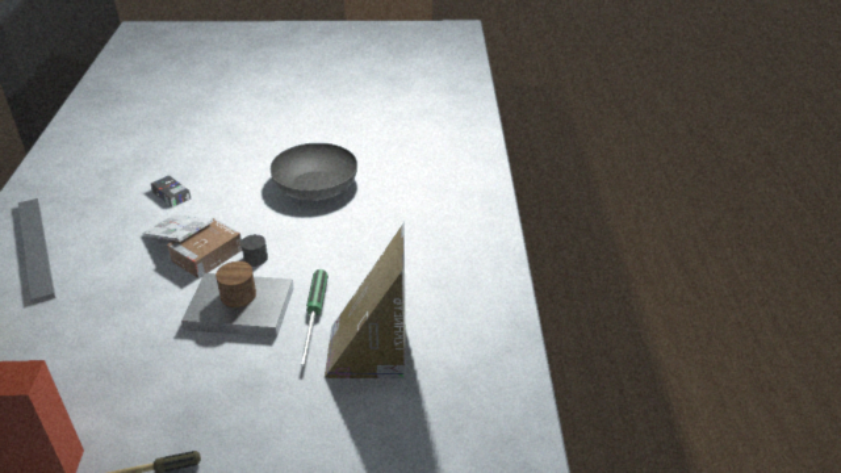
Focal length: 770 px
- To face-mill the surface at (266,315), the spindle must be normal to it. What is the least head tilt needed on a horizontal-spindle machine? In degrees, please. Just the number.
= 90
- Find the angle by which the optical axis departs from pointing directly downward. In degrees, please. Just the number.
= 52
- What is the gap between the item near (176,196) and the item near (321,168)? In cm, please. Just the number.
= 11
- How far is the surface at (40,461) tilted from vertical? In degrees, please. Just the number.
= 0
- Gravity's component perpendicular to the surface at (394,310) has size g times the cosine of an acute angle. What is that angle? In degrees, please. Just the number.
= 90
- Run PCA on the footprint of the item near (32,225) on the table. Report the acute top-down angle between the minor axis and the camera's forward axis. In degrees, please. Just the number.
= 64
